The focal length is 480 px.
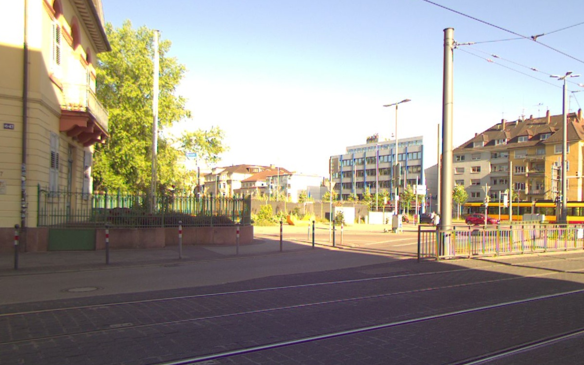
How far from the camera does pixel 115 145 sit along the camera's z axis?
52.5 metres

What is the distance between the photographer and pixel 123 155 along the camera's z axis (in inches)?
2185

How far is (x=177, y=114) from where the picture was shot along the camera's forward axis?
5376 centimetres

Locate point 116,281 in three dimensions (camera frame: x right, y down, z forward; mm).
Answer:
(-3233, 1774, 8841)

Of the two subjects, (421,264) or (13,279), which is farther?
(421,264)

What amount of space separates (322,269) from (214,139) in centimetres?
5177

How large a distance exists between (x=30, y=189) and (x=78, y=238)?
1.92 metres

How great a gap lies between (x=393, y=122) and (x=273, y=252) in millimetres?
21201

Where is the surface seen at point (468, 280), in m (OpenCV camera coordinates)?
(3.44, 1.83, 9.10)

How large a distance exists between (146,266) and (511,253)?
34.6 ft

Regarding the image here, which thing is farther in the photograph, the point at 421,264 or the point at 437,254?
the point at 437,254

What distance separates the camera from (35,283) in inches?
344

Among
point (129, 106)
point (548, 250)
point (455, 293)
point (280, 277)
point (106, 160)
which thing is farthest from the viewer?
point (106, 160)

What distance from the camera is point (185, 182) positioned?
6038 centimetres

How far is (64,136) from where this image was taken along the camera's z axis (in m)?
18.0

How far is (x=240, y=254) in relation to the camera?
47.0 ft

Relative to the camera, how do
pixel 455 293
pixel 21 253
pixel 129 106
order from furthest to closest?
pixel 129 106
pixel 21 253
pixel 455 293

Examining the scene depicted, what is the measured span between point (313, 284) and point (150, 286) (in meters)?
2.77

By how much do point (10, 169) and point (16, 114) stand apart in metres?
1.53

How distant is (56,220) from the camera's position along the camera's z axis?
572 inches

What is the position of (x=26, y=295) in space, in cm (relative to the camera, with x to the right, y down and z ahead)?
(-422, 172, 764)

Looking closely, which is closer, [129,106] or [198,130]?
[129,106]

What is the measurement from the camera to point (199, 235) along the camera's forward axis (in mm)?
17263
